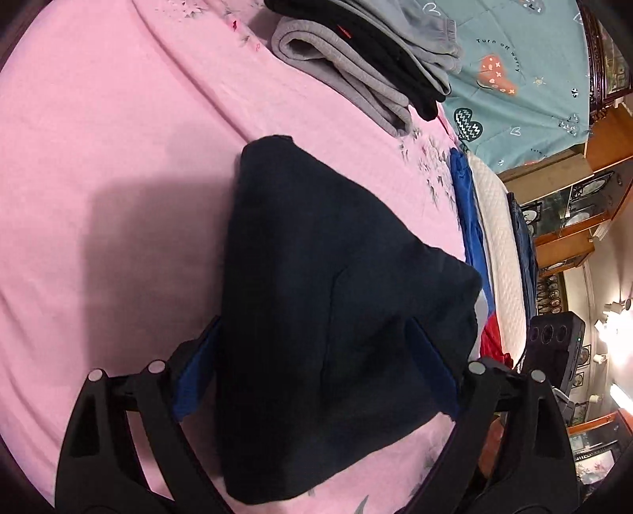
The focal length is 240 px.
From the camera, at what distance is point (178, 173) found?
11.7 cm

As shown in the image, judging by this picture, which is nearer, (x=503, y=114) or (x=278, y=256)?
(x=278, y=256)

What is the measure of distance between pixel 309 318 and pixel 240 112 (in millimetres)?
149

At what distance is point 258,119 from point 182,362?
0.548ft

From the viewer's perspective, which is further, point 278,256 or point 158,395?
point 278,256

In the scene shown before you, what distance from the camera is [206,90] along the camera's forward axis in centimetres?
13.4

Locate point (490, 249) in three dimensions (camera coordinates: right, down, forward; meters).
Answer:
(0.484, -0.005, 0.550)

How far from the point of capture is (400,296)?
13.1cm

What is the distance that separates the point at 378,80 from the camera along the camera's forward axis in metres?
0.22

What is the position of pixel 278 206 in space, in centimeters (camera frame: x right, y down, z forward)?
(-1.7, -2.1, 10.9)

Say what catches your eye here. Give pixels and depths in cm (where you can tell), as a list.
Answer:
- pink bed [119, 138]
- folded pants [317, 277]: 11.1 cm

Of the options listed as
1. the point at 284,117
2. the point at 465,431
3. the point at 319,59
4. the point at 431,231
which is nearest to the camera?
the point at 465,431

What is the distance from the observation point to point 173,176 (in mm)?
115

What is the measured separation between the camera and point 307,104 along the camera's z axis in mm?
204

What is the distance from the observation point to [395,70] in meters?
0.21

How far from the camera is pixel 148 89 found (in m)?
0.10

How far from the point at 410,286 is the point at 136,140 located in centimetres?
18.3

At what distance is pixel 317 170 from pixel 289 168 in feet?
0.05
